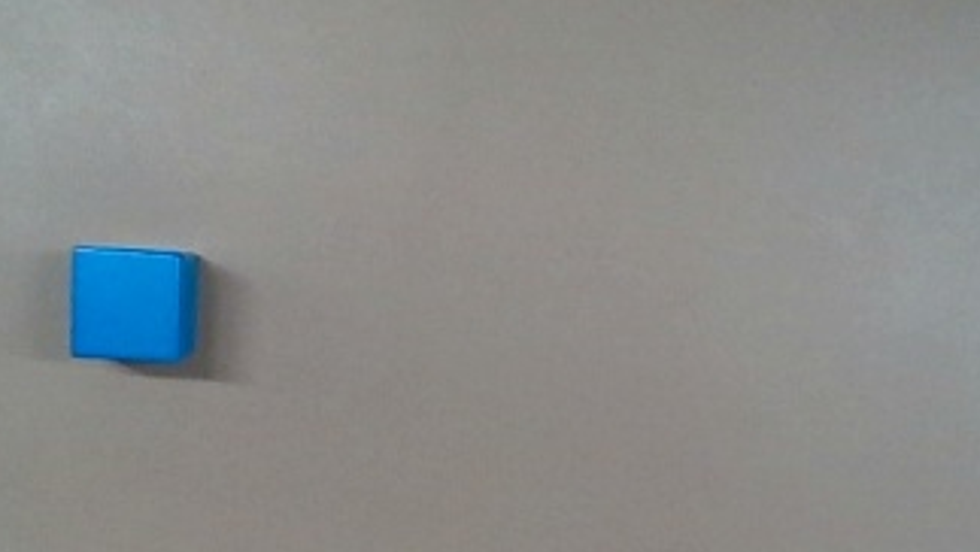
[request] How much is the width of the blue block seen at (135, 295)?
[reply] approximately 5.5 cm
[request] In this picture, how far from the camera is the blue block seen at (135, 295)?
[reply] approximately 52.8 cm
